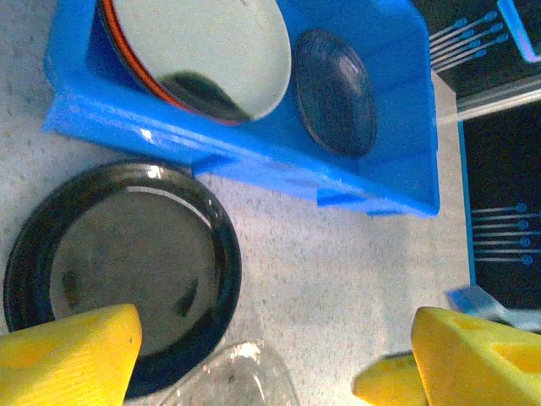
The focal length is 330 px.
**Question:** Ignoring the half of the frame that the black plate at x=119, y=271 is missing from, which half remains to look at, left or right?
**Answer:** Left

**Question:** Would turning the camera right swing it away from or toward the black plate at x=119, y=271?
**Answer:** Away from

